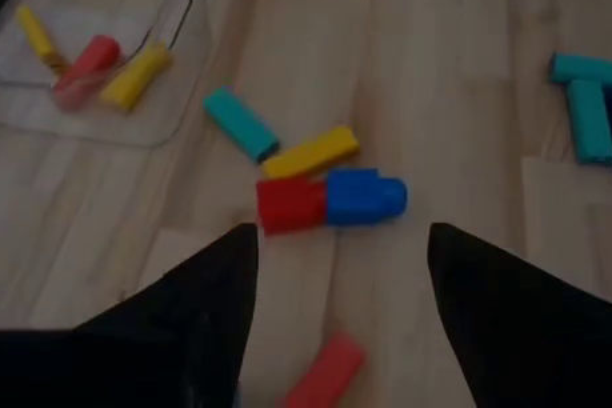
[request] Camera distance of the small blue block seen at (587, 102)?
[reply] 35.4 centimetres.
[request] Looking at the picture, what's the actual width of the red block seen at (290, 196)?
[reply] 4.7 centimetres.
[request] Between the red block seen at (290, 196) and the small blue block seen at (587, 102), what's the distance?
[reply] 25.9 centimetres.
